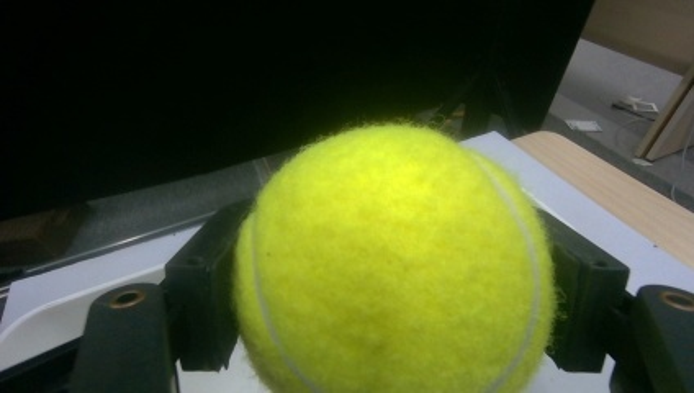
[request] distance camera the spot at pixel [521, 36]
Report lengths in metres. Tell me briefly.
[reply] About 1.211 metres.
[request] Which is nearer in depth, the spot at pixel [542, 187] or the spot at pixel [333, 89]? Answer in a sentence.
[reply] The closer one is the spot at pixel [542, 187].
[request] Which is at a greater distance from the camera, the spot at pixel [64, 290] or the spot at pixel [267, 126]? Answer in a sentence.
[reply] The spot at pixel [267, 126] is the farther one.
[request] From the camera, how far is the spot at pixel [205, 99] (metres)? Tell me briefly.
[reply] 0.965 metres.
[request] So how far away from us is the spot at pixel [30, 197] in this picture (metres)? Tell me briefly.
[reply] Close to 0.979 metres.
[request] how far away is the spot at pixel [64, 290] from the spot at pixel [30, 197]
Report lengths in metres. Tell me briefly.
[reply] Estimated: 0.966 metres.
